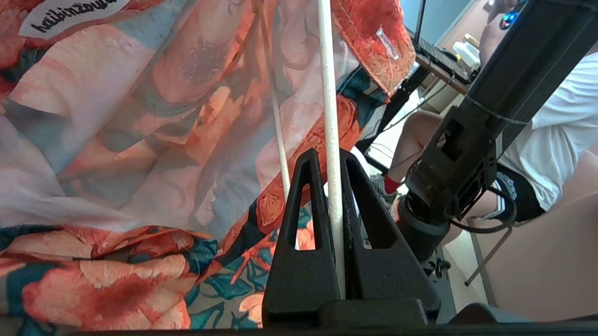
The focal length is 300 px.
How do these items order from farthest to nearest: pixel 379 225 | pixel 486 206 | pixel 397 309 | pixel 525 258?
1. pixel 525 258
2. pixel 486 206
3. pixel 379 225
4. pixel 397 309

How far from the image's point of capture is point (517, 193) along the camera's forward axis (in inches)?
38.79

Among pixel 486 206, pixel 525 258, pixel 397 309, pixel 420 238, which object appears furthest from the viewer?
pixel 525 258

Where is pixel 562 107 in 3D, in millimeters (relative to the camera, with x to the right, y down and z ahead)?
(822, -199, 921)

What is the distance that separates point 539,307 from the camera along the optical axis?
1.167 meters

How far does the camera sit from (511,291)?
1.304 metres

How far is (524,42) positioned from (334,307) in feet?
1.048

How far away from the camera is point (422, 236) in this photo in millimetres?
410

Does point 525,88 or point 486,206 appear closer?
point 525,88

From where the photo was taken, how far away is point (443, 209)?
372 millimetres

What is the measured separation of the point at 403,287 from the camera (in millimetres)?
71

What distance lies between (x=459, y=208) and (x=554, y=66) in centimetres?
17.6

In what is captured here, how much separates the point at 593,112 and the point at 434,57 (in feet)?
1.671

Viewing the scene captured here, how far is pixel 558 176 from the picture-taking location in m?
1.028

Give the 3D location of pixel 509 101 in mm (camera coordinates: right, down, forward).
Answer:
(205, -68, 288)

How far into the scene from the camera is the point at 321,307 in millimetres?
68

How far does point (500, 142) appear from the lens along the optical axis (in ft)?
1.028

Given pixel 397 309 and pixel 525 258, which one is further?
pixel 525 258

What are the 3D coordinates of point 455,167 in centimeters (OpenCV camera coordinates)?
(17.8, -0.4, 33.8)

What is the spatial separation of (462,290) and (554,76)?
4.702ft

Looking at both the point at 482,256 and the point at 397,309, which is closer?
the point at 397,309

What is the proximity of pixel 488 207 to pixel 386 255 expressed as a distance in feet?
3.509

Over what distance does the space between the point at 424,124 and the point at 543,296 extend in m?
0.823
